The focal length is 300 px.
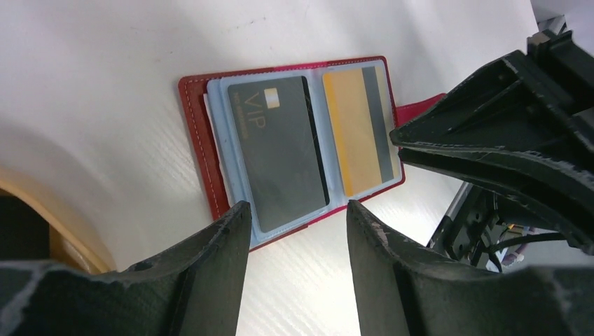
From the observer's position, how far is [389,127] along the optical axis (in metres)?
0.228

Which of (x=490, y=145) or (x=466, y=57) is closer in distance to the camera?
(x=490, y=145)

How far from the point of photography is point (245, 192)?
169 millimetres

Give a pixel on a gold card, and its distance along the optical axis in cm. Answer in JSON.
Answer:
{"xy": [357, 130], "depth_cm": 21.0}

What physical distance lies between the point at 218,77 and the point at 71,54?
0.064 meters

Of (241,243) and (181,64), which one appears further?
(181,64)

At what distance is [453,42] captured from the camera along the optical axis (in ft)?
0.945

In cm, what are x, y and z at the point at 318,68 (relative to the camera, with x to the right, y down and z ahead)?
(1.1, -6.4, 19.3)

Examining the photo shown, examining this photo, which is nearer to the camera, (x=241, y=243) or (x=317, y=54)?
(x=241, y=243)

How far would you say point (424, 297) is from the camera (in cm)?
5.5

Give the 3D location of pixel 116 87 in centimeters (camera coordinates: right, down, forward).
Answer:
(-8.7, -3.8, 14.2)

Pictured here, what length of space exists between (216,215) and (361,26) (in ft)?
0.557

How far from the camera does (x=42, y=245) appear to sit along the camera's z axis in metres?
0.121

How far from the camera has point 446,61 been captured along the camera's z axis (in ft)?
0.931

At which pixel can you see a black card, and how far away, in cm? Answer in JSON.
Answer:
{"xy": [277, 150], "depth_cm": 17.8}

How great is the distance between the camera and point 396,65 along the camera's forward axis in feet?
0.806

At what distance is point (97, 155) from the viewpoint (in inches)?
5.46

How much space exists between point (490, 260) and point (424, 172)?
0.152 metres

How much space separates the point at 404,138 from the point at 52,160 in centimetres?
19.0
